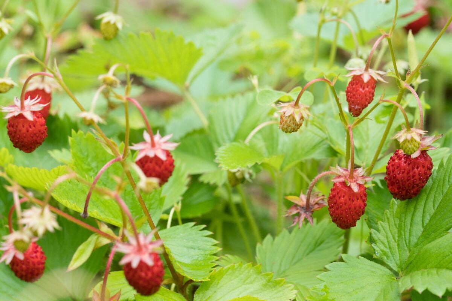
[request] How far is the green stem at pixel column 238, row 222 from the green leaf at pixel column 137, row 58, in millimeters? Leave out the unit.
[reply] 72
[request] What is the distance between the camera and the ripe red strawberry at pixel column 347, row 196, in millimeters? Leave out the unit.
[reply] 192
[request] I'd like the distance from the camera to the red strawberry at pixel column 407, row 174. In millimeters, please. Leave out the unit.
[reply] 194
[request] Tell me which of pixel column 431, row 250 and the green stem at pixel column 238, row 222 sits nearer to the lens.
[reply] pixel column 431, row 250
